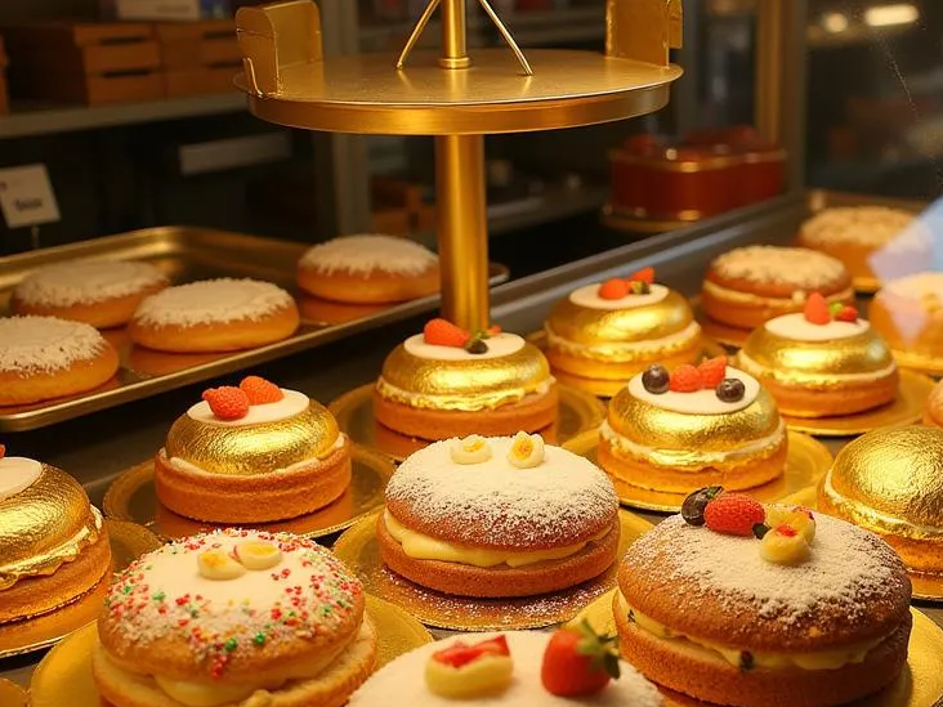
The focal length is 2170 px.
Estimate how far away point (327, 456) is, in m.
0.916
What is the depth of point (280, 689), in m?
0.728
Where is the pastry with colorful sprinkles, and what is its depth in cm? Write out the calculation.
Location: (232, 636)
Endpoints: (95, 649), (370, 626)
Apparent span = √((370 - 95)² + (649 - 626)²) = 276 px
Physical span ≈ 9.2 cm
Depth = focal length × physical span / apparent span = 2170 × 9.2 / 276 = 72.3 cm
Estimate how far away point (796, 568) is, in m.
0.766
